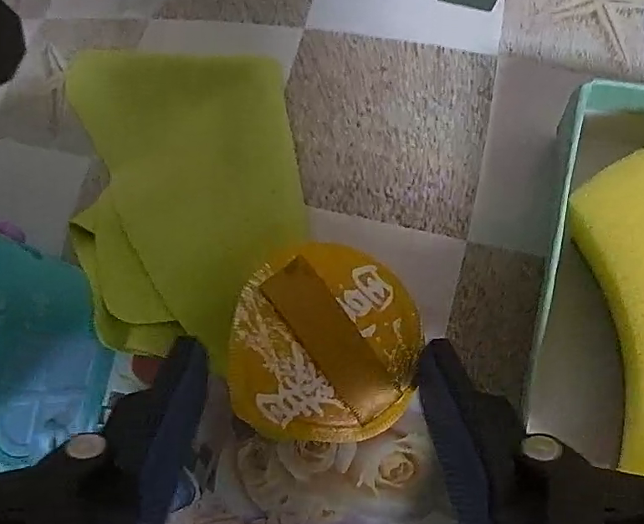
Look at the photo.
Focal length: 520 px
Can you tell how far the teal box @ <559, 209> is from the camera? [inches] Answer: 4.3 in
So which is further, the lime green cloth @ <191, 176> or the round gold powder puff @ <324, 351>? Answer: The lime green cloth
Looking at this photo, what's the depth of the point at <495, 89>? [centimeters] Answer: 14.5 cm
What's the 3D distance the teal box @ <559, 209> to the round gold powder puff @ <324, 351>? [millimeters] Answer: 64 mm
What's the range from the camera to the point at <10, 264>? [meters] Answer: 0.103 m
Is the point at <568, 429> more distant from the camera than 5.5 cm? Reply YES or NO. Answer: YES
